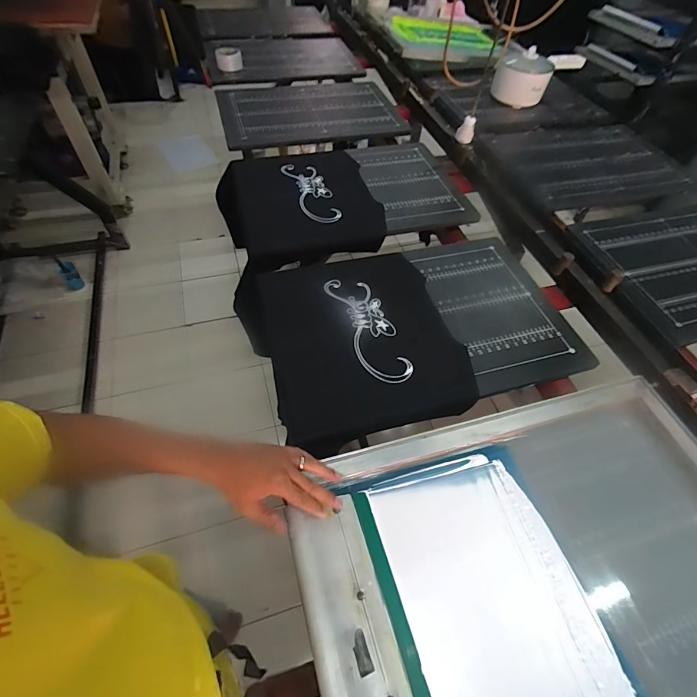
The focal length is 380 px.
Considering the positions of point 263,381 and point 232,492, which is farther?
point 263,381

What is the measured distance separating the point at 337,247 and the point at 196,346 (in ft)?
3.29

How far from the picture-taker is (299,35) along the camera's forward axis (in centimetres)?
160.1

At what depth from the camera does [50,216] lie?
1903 millimetres

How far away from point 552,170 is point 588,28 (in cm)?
149.8

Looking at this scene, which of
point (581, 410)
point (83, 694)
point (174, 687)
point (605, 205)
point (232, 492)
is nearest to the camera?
point (83, 694)

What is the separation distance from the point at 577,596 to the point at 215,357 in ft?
4.85

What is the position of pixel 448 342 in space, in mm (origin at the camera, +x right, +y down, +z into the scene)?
(193, -11, 743)

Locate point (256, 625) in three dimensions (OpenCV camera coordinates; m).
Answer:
(-0.262, 0.786, 1.092)

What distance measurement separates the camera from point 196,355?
165.9 centimetres

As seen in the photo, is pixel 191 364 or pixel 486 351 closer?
pixel 486 351

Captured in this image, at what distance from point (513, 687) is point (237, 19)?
83.30 inches

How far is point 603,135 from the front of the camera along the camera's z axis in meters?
1.26

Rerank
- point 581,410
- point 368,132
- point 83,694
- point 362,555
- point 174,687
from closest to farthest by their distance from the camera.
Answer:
point 83,694 < point 174,687 < point 362,555 < point 581,410 < point 368,132

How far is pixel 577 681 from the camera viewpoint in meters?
0.46

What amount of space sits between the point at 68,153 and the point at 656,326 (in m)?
2.65

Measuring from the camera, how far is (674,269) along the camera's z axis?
0.91m

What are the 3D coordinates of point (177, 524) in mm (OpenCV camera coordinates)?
(-539, 556, 1215)

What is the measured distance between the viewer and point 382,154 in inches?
43.94

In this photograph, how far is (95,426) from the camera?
0.45m

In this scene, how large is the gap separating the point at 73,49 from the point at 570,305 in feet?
7.60

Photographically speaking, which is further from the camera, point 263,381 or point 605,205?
point 263,381

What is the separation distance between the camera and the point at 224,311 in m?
1.73
